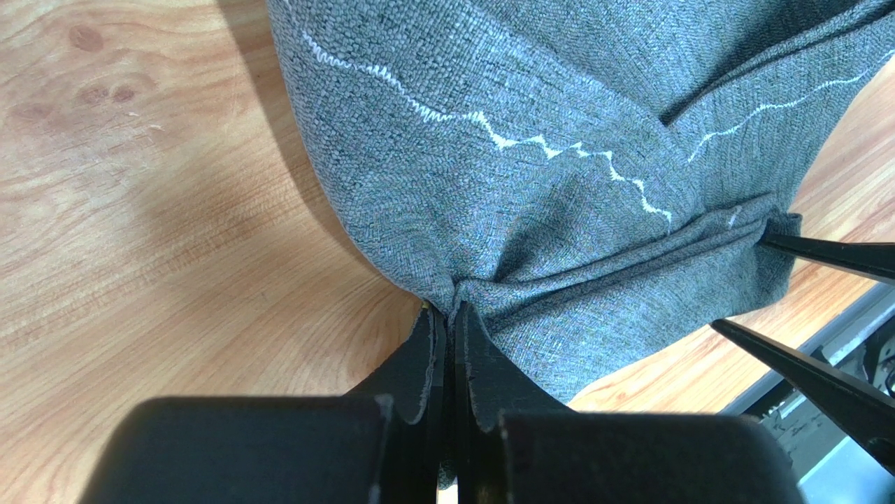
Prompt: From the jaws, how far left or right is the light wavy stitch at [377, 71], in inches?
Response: 0.7 in left

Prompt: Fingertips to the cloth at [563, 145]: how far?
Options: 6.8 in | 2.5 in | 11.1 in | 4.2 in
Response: 2.5 in

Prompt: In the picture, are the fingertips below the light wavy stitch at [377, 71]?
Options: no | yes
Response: yes

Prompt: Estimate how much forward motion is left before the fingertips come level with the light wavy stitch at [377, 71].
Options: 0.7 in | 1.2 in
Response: 0.7 in

